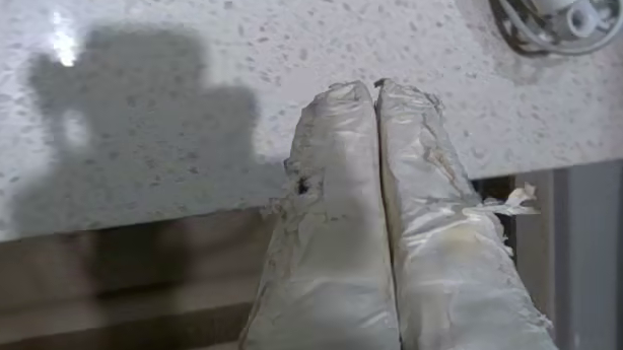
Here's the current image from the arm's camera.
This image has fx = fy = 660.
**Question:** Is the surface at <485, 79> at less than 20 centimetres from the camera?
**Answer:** No

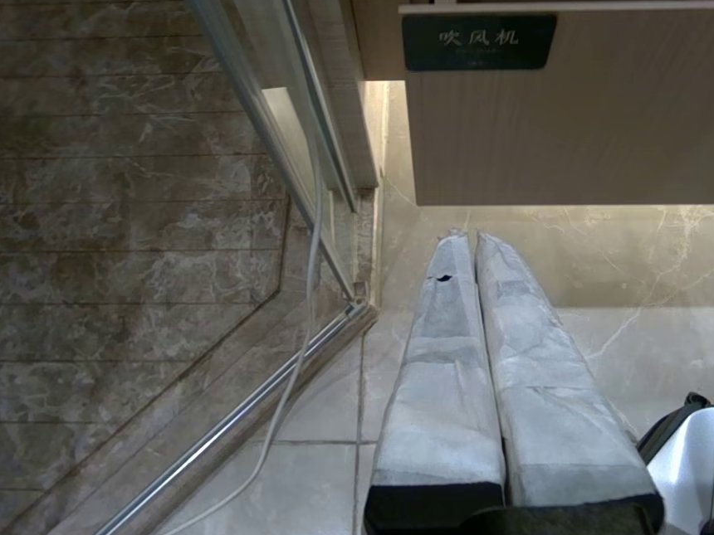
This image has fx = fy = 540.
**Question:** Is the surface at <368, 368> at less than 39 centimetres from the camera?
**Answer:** No

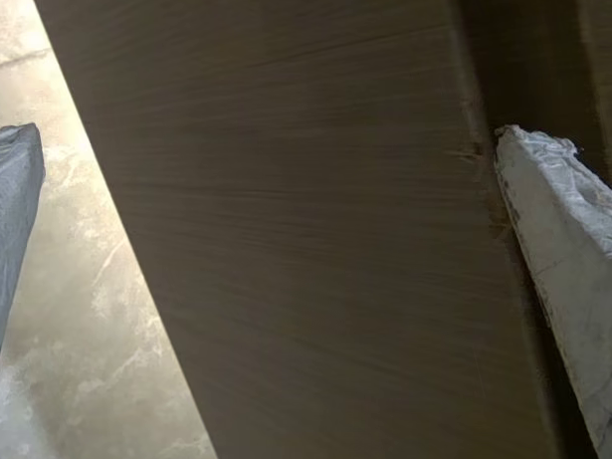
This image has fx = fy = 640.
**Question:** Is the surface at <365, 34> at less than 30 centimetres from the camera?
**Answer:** Yes

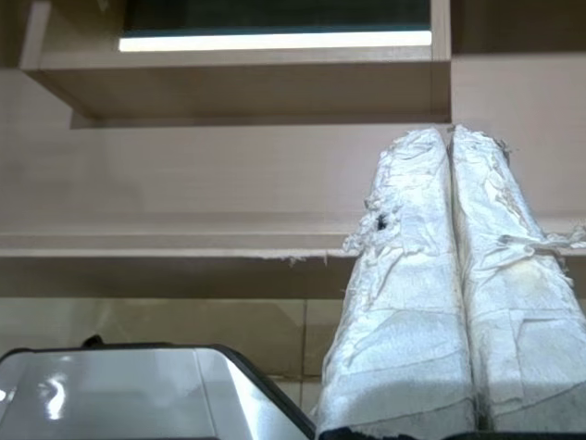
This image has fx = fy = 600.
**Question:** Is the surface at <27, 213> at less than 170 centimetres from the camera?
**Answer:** Yes

